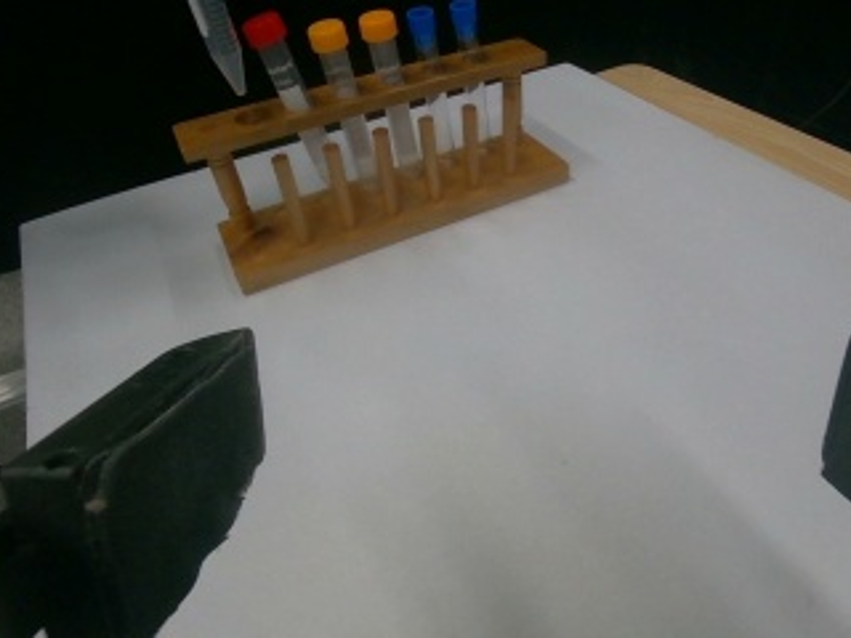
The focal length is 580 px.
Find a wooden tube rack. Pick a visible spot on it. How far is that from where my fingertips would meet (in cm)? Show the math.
Where the fingertips would meet: pixel (529, 352), depth ≈ 11.2 cm
Wooden tube rack: pixel (325, 227), depth ≈ 37.7 cm
Forward = object depth - fingertip depth = 37.7 - 11.2 = 26.5 cm
Right of the fingertips ≈ -11.1 cm
Down from the fingertips ≈ -6.6 cm
Total distance = sqrt(forward^2 + right^2 + down^2) = sqrt(26.5^2 + (-11.1)^2 + (-6.6)^2) = 29.5 cm
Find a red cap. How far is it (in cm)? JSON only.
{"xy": [261, 30], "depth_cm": 32.3}
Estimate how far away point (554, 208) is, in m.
0.41
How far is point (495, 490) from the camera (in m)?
0.25
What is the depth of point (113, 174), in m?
0.88
